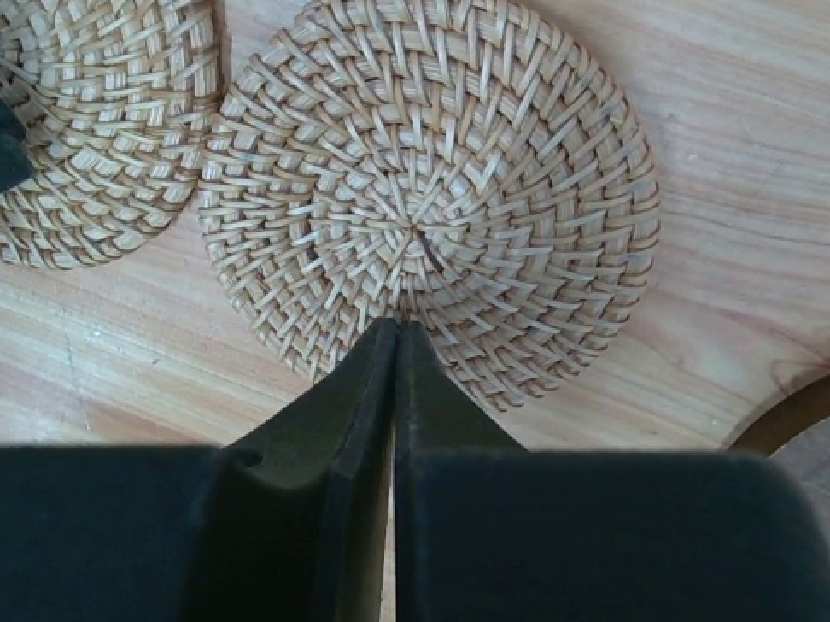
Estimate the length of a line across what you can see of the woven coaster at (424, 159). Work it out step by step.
Physical span ≈ 9.4 cm
Edge pixels: (208, 150), (658, 224)
Span in pixels = √((658 − 208)² + (224 − 150)²) = 456 px
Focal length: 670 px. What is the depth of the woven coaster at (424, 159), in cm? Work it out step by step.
Depth = focal length × physical span / span in pixels = 670 × 9.4 / 456 = 13.8 cm
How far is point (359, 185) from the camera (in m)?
0.139
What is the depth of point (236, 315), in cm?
16.6
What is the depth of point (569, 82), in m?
0.124
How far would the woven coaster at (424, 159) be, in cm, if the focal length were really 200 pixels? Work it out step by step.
Depth = focal length × physical span / span in pixels = 200 × 9.4 / 456 = 4.1 cm
